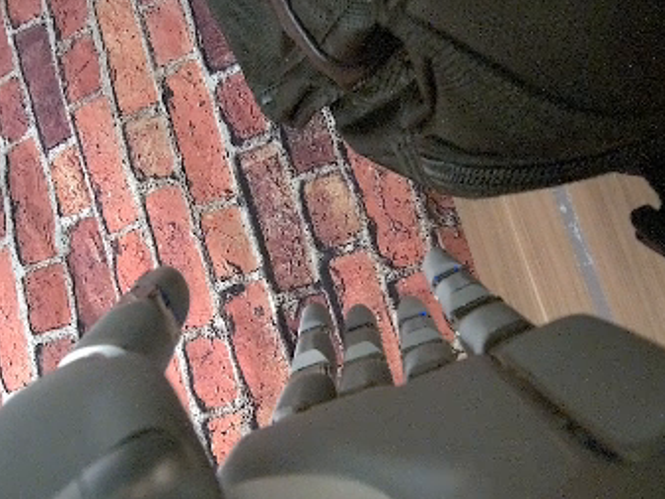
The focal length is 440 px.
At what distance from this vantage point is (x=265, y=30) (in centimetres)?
28.2

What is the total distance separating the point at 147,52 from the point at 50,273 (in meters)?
0.318

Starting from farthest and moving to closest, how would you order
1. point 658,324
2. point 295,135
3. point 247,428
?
point 295,135
point 247,428
point 658,324

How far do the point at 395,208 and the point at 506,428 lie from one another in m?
0.499

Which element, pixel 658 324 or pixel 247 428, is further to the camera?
pixel 247 428

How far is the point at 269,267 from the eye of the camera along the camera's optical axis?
552 mm

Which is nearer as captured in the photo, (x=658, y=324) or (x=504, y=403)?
(x=504, y=403)

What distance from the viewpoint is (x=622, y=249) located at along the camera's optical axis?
0.241m

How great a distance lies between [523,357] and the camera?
78mm

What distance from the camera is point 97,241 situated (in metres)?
0.587

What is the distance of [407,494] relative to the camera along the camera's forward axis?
0.060 m

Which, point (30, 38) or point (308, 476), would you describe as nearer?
point (308, 476)

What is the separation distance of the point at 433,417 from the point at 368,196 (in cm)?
49.7

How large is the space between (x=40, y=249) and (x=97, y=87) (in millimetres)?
228

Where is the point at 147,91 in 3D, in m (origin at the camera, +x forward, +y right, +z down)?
(0.609, -0.261, -0.202)

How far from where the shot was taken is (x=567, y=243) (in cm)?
29.8

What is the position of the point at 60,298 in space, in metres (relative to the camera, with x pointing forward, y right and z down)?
(0.576, -0.380, 0.063)

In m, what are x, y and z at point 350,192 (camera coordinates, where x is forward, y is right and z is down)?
(0.562, 0.020, -0.064)

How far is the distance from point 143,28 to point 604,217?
0.627 metres

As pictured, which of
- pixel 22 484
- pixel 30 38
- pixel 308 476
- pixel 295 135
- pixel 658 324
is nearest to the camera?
pixel 22 484

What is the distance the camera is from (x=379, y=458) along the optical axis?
66 mm

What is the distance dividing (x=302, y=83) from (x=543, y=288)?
0.780 feet

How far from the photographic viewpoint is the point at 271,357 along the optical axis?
1.743 feet
